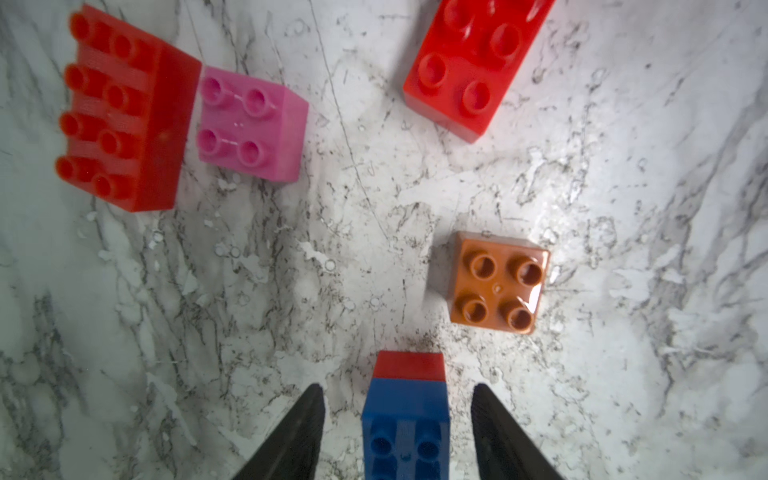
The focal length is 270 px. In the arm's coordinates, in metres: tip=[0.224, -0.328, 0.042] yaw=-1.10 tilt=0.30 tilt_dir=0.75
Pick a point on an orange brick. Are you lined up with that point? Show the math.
Orange brick: at (500, 265)
Going straight down, the gripper lands at: (392, 395)
Gap right in the image ≈ 0.037 m
Gap up in the image ≈ 0.043 m
Image right, in the arm's axes = (cos(yaw), sin(yaw)) = (cos(-1.10), sin(-1.10)) = (0.454, -0.891)
Image up, in the arm's axes = (-sin(yaw), cos(yaw)) = (0.891, 0.454)
Move = gap right · image right + gap up · image up = 0.037 · (0.454, -0.891) + 0.043 · (0.891, 0.454) = (0.055, -0.013) m
Target = tip + move = (0.224, -0.328) + (0.055, -0.013) = (0.279, -0.341) m
Length of the move = √(0.055² + (-0.013)²) = 0.057 m
Lined up (within 0.02 m)? 0.057 ≥ 0.02, so no
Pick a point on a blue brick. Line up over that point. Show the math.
Blue brick: at (406, 417)
Going straight down, the gripper lands at: (392, 395)
Gap right in the image ≈ 0.005 m
Gap up in the image ≈ -0.003 m
Image right, in the arm's axes = (cos(yaw), sin(yaw)) = (cos(-1.10), sin(-1.10)) = (0.454, -0.891)
Image up, in the arm's axes = (-sin(yaw), cos(yaw)) = (0.891, 0.454)
Move = gap right · image right + gap up · image up = 0.005 · (0.454, -0.891) + (-0.003) · (0.891, 0.454) = (0.000, -0.006) m
Target = tip + move = (0.224, -0.328) + (0.000, -0.006) = (0.224, -0.334) m
Length of the move = √(0.000² + (-0.006)²) = 0.006 m
Lined up already (within 0.02 m)? 0.006 < 0.02, so yes
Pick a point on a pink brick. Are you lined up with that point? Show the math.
Pink brick: at (254, 114)
Going straight down, the gripper lands at: (392, 395)
Gap right in the image ≈ -0.048 m
Gap up in the image ≈ 0.092 m
Image right, in the arm's axes = (cos(yaw), sin(yaw)) = (cos(-1.10), sin(-1.10)) = (0.454, -0.891)
Image up, in the arm's axes = (-sin(yaw), cos(yaw)) = (0.891, 0.454)
Move = gap right · image right + gap up · image up = -0.048 · (0.454, -0.891) + 0.092 · (0.891, 0.454) = (0.060, 0.085) m
Target = tip + move = (0.224, -0.328) + (0.060, 0.085) = (0.284, -0.243) m
Length of the move = √(0.060² + 0.085²) = 0.104 m
Lined up (within 0.02 m)? 0.104 ≥ 0.02, so no
